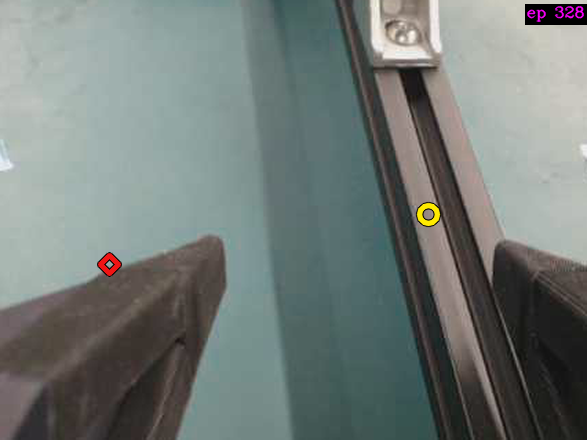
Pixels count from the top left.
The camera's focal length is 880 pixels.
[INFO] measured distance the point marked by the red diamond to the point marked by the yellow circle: 8 centimeters
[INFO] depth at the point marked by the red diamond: 22 centimeters
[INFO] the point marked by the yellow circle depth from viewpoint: 19 centimeters
